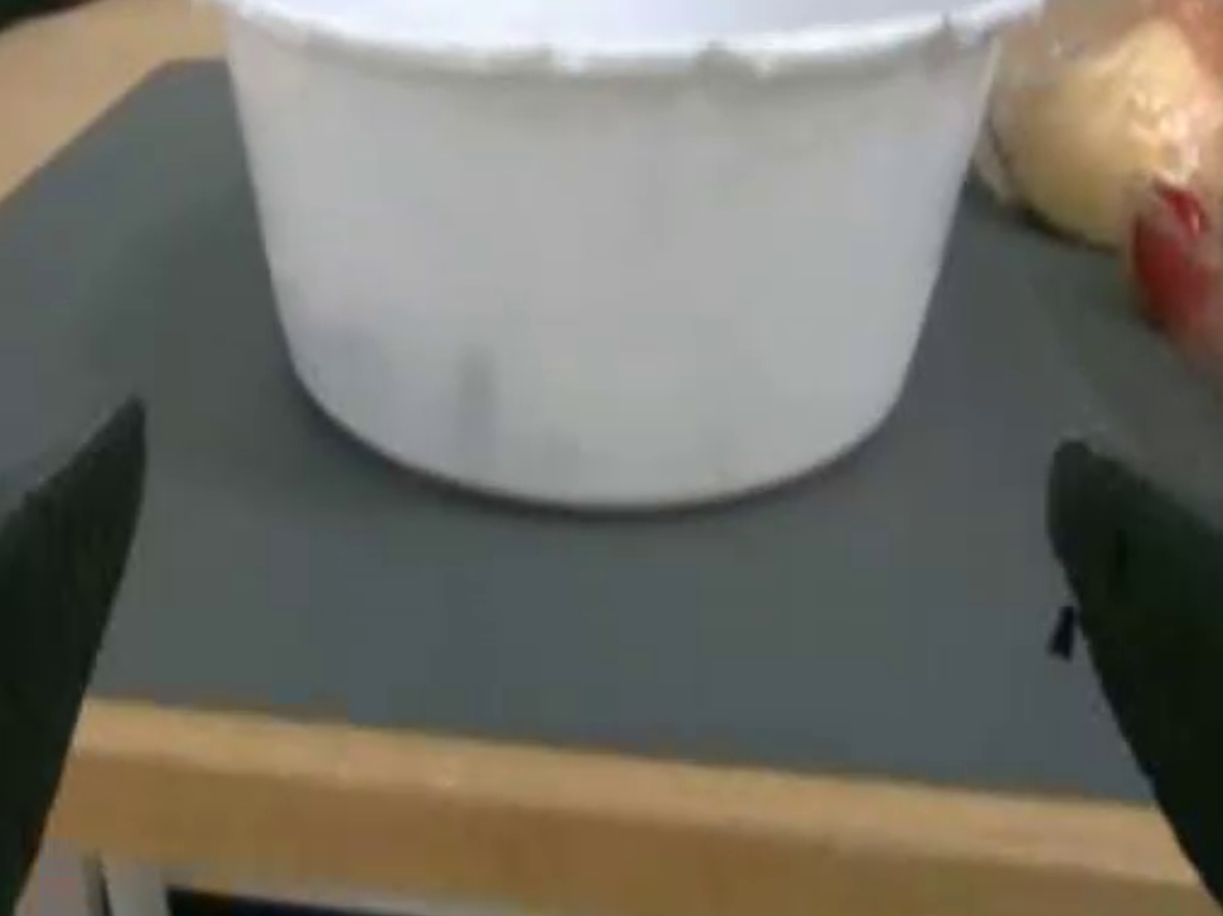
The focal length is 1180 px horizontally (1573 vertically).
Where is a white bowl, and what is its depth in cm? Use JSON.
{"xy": [624, 170], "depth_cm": 25.3}
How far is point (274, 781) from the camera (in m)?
0.239
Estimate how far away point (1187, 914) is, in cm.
21.5
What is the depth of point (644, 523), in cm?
30.0
